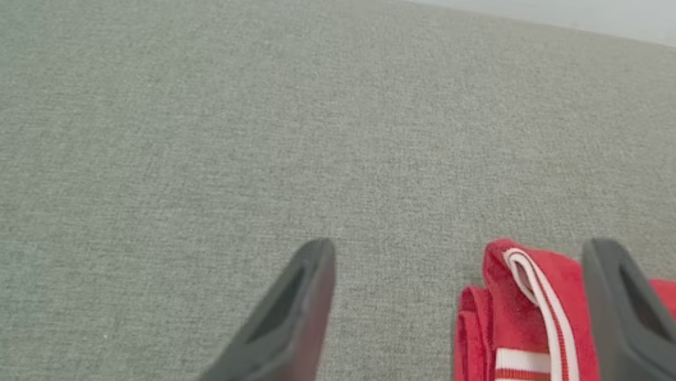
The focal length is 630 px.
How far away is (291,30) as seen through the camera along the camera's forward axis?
0.372 m

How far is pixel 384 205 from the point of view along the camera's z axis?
0.265 m

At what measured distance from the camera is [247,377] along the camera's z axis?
8.2 cm

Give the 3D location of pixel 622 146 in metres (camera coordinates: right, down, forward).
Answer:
(0.150, -0.024, 0.310)

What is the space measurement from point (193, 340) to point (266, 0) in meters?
0.255

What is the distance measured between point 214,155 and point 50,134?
70mm

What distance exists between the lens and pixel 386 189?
272 mm

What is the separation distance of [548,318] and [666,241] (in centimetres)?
10.3

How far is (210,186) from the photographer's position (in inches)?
10.57

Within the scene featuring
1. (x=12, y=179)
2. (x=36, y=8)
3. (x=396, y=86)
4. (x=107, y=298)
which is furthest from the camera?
(x=36, y=8)

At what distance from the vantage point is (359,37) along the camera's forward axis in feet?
1.227

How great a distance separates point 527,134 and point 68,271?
0.695ft

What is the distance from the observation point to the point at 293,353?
0.086 meters

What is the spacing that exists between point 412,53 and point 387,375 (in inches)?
8.46

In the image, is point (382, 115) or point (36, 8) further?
point (36, 8)

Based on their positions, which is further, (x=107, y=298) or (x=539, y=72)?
(x=539, y=72)

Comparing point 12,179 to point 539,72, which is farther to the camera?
point 539,72

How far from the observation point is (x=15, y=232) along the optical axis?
24.9 centimetres

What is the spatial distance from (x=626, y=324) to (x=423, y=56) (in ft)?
0.997

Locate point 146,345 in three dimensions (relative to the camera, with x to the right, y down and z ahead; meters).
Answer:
(-0.062, 0.051, 0.216)

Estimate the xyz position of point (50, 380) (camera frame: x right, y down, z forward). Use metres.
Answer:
(-0.088, 0.059, 0.208)

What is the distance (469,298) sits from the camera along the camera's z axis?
0.745 feet

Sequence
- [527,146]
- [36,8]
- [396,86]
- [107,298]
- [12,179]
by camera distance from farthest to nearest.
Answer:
1. [36,8]
2. [396,86]
3. [527,146]
4. [12,179]
5. [107,298]
